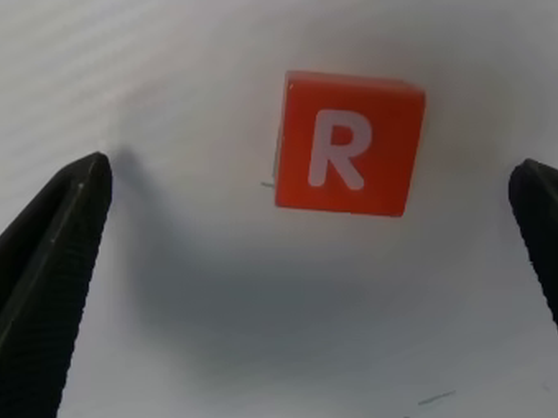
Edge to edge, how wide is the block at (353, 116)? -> Around 2.9 cm.
